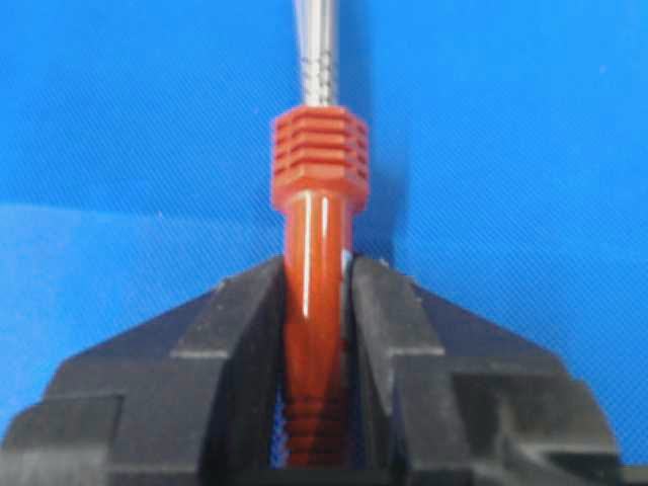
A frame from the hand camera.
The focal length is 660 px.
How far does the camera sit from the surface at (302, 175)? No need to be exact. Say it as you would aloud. one hundred forty-eight millimetres
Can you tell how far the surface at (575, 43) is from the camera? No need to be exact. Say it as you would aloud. one hundred sixty-eight millimetres
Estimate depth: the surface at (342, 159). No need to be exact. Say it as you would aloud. one hundred fifty millimetres
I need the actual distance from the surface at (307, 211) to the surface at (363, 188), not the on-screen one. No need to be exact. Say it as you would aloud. fifteen millimetres
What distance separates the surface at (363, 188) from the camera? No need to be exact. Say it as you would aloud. one hundred fifty-three millimetres
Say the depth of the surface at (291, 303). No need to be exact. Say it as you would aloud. one hundred forty-six millimetres
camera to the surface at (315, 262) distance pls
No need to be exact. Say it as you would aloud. one hundred forty-six millimetres
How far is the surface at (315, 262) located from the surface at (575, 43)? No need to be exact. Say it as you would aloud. ninety millimetres
